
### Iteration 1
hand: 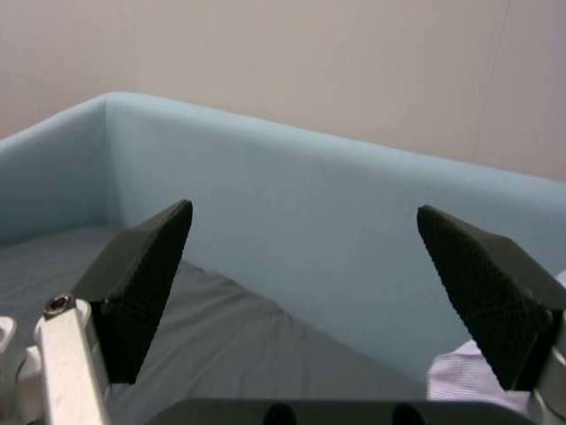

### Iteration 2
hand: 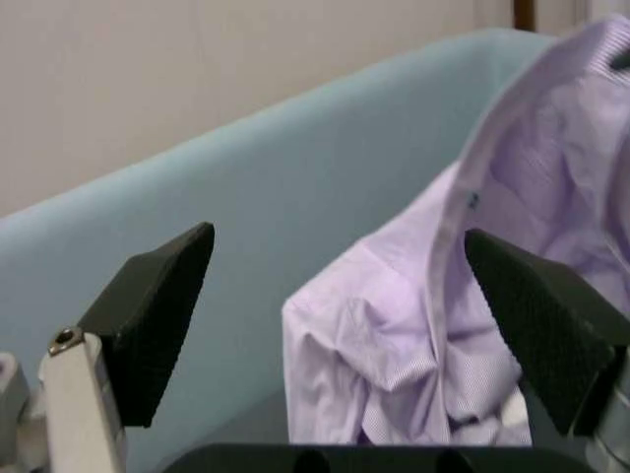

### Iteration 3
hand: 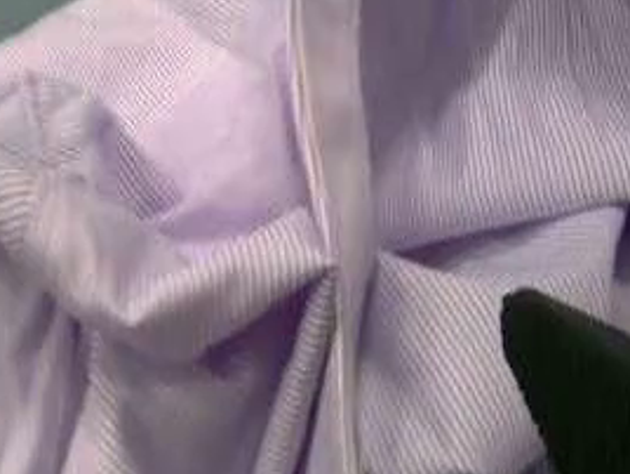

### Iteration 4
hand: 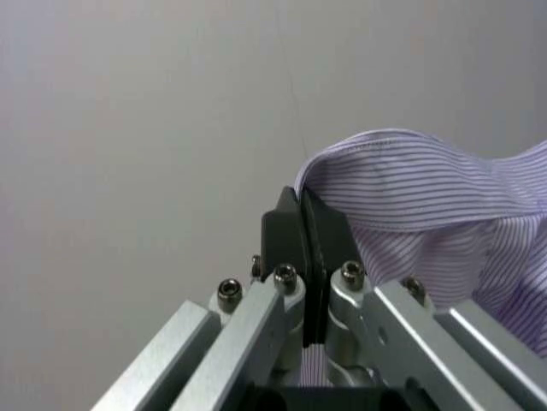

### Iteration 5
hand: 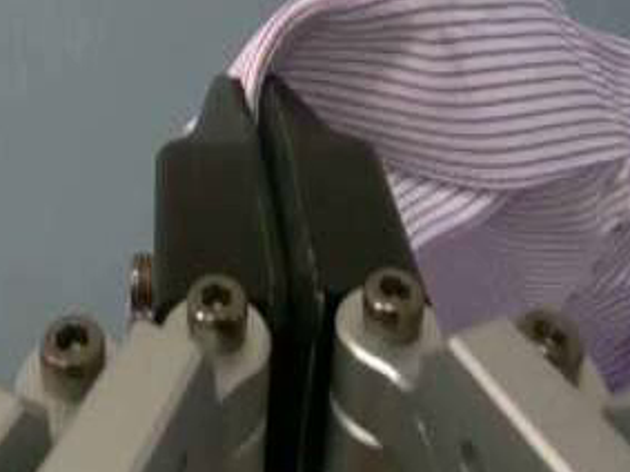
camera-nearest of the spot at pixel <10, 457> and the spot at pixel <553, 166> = The spot at pixel <10, 457>
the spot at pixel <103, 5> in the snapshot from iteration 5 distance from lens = 48.2 cm
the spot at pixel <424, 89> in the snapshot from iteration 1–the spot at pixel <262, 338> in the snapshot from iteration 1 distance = 58.9 cm
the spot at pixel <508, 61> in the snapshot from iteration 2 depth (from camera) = 65.9 cm
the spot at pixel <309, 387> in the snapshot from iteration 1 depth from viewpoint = 53.7 cm
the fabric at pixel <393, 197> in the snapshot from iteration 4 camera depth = 14.7 cm
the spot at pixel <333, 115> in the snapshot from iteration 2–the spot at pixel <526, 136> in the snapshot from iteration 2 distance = 32.9 cm
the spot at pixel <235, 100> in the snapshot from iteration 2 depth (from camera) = 66.4 cm
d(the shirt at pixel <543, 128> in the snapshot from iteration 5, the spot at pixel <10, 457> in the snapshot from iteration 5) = 12.2 cm
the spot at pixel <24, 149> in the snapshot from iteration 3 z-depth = 22.5 cm
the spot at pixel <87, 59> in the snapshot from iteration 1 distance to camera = 119.8 cm
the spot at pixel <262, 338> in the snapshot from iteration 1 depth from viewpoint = 62.7 cm
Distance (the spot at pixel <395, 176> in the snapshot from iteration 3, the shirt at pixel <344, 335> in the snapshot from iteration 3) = 6.3 cm
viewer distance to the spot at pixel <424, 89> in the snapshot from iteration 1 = 69.8 cm
